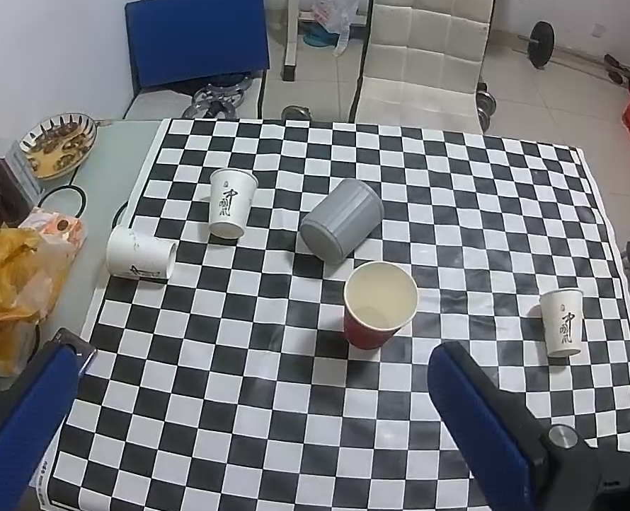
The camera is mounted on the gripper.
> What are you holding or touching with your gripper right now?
The gripper isn't holding or touching anything.
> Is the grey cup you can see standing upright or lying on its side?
Lying on its side
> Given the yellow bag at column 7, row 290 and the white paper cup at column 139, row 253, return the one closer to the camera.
The yellow bag
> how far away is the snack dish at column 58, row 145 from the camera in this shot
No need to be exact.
About 715 millimetres
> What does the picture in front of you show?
Several cups are spread out on a table with a black and white checkered covering, with chairs and some dumbbells on the floor behind it.
